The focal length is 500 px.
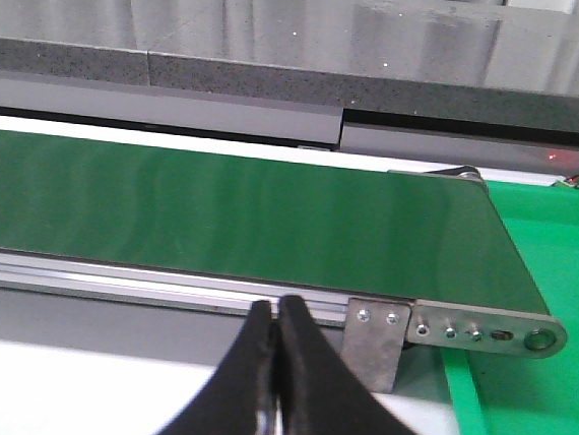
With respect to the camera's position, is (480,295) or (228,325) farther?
(228,325)

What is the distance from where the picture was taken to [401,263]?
300 millimetres

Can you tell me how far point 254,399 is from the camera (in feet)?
0.245

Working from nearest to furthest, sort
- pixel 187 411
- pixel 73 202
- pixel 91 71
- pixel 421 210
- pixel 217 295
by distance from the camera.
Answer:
pixel 187 411 < pixel 217 295 < pixel 73 202 < pixel 421 210 < pixel 91 71

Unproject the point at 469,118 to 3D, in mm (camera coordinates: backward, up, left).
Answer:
(-544, 107, -194)

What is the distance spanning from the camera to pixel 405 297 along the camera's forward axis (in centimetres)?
27.6

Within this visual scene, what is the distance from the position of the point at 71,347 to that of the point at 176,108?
333mm

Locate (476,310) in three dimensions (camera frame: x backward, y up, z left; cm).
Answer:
(-27.1, -4.9, -9.9)

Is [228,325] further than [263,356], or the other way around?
[228,325]

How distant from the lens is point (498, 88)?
52.7 centimetres

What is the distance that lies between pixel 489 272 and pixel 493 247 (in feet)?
0.097

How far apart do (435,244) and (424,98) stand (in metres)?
0.264

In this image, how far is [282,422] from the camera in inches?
3.95

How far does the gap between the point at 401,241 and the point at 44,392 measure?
23.0 cm

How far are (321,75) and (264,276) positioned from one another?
316 mm

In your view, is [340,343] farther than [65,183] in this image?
No

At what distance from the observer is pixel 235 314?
0.311 metres

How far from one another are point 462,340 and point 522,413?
68 mm

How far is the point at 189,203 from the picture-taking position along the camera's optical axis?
336 millimetres

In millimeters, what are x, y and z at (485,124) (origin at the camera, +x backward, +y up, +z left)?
(-566, 104, -218)

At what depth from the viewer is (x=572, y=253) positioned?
448mm

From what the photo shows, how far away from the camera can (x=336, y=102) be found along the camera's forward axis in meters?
0.547

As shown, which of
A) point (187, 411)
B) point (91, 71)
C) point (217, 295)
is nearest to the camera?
point (187, 411)
